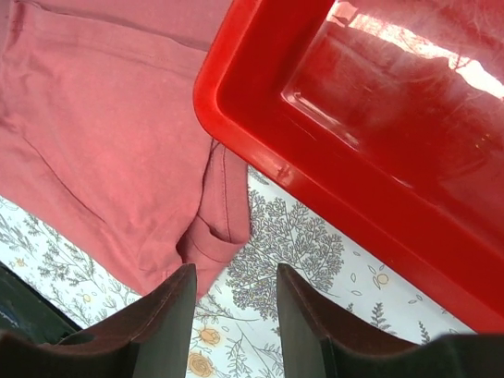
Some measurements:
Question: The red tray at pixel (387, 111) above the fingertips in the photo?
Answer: Yep.

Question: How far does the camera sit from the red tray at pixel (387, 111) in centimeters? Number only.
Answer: 20.9

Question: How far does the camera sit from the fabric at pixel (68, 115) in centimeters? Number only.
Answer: 30.5

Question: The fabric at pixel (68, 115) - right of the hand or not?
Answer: Nope.

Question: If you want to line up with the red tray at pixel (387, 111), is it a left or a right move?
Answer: right

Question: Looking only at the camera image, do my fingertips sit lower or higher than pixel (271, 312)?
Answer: Higher.

